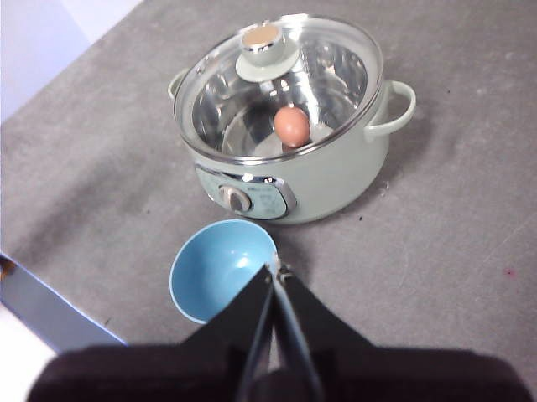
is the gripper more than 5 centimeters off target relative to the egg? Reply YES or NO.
NO
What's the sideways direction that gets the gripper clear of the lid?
left
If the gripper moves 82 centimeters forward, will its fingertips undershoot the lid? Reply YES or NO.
NO
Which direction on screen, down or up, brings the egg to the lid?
up
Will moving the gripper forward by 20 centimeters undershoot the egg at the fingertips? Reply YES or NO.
YES
